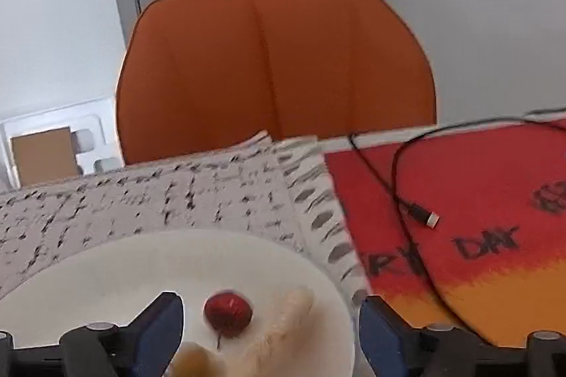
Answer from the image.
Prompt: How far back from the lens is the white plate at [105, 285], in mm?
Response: About 285 mm

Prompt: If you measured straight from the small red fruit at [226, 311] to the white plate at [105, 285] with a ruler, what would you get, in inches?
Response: About 3 in

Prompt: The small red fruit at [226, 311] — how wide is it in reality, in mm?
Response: About 24 mm

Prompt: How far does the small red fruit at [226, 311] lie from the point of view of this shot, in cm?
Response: About 25 cm

